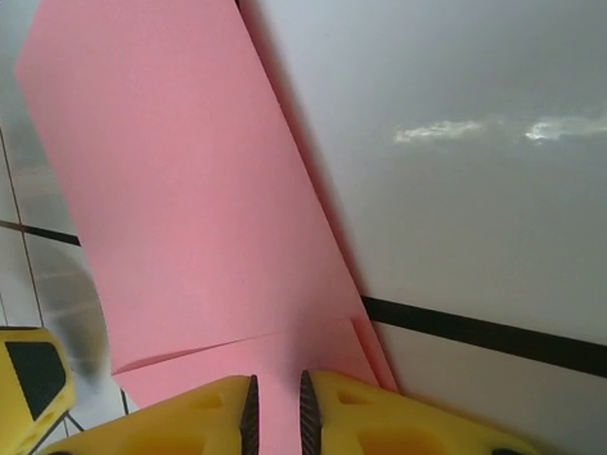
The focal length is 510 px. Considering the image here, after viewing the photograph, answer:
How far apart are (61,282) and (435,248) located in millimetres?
191

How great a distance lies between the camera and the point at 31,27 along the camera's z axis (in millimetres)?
172

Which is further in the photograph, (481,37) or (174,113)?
(174,113)

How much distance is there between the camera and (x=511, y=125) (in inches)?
2.45

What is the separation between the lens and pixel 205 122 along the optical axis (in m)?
0.105

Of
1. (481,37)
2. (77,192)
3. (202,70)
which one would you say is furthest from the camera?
(77,192)

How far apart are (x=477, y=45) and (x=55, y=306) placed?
0.227 meters

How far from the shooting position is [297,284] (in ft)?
0.309

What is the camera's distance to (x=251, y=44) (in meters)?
0.090

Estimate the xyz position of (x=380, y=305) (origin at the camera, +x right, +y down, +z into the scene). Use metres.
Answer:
(0.012, 0.013, 0.084)

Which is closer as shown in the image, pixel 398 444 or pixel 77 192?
pixel 398 444

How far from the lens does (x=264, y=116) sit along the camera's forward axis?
3.60 inches

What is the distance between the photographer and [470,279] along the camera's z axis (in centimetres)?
7.1

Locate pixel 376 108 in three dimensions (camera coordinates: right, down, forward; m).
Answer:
(0.011, -0.018, 0.076)

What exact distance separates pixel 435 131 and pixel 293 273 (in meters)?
0.038

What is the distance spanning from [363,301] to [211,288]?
0.143 feet

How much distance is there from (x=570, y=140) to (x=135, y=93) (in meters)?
0.101

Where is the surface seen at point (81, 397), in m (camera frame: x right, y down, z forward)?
(-0.105, 0.080, 0.234)

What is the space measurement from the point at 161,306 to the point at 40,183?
0.106 metres

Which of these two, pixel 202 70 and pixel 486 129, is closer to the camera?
pixel 486 129

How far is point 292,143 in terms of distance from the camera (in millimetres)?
88

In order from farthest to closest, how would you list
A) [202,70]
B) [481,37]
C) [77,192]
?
[77,192], [202,70], [481,37]

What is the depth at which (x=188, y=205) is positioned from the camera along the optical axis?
0.384 feet
